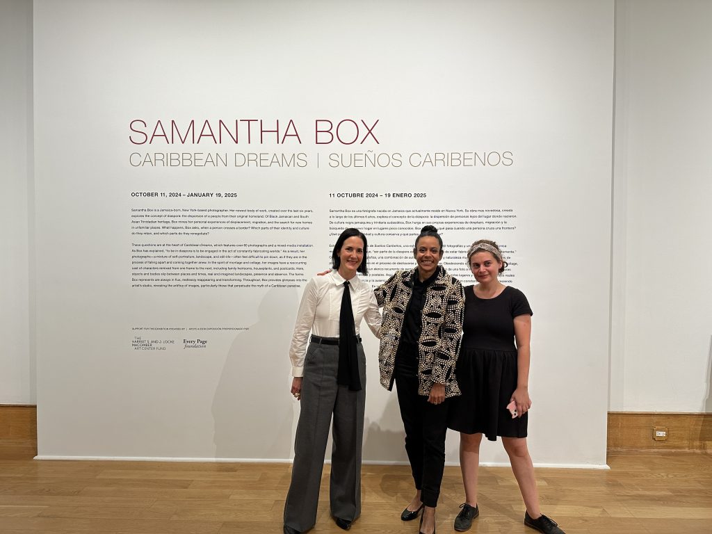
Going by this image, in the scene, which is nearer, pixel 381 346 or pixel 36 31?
pixel 381 346

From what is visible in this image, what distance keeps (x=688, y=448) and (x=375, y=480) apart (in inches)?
102

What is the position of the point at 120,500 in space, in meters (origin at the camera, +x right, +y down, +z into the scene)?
(-1.52, 1.51, 2.94)

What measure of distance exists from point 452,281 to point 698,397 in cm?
272

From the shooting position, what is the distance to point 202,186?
11.6 ft

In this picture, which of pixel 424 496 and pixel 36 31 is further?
pixel 36 31

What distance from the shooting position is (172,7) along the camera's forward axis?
3506mm

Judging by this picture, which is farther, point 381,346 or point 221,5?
point 221,5

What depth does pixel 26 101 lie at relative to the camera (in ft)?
12.6

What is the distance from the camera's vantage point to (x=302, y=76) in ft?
11.4

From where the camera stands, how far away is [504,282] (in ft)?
11.4

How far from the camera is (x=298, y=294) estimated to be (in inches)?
139

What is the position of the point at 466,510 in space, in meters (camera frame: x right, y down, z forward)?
(0.66, 1.45, 2.71)

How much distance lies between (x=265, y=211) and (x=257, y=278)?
0.52m

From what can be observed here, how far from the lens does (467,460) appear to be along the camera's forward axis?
106 inches

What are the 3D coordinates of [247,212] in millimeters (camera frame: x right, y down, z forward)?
(-836, -422, 3518)

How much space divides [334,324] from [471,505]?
54.7 inches

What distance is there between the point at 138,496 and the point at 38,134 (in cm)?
281

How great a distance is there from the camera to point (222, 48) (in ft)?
11.5

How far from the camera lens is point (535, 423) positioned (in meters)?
3.50

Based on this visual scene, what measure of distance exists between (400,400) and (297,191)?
1.77 metres
